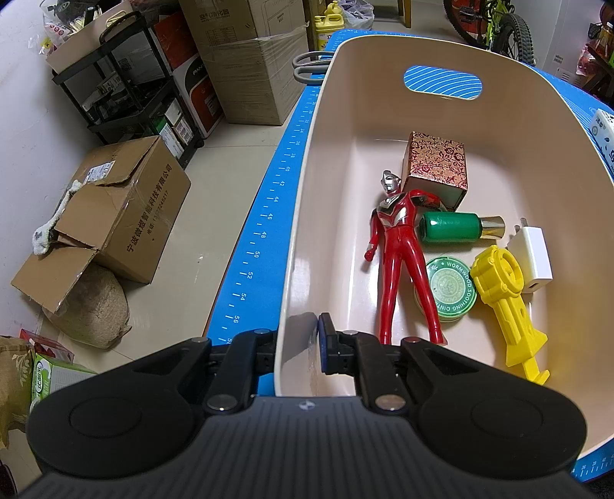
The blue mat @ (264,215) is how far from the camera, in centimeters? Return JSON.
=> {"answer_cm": 26.5}
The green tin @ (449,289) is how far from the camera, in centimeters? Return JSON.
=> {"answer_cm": 19.1}
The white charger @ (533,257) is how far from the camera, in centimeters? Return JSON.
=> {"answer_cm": 17.4}
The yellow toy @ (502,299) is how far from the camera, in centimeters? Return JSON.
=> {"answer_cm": 17.0}
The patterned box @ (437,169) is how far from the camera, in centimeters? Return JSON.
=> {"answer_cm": 21.9}
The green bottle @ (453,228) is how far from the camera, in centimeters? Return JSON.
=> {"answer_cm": 20.9}
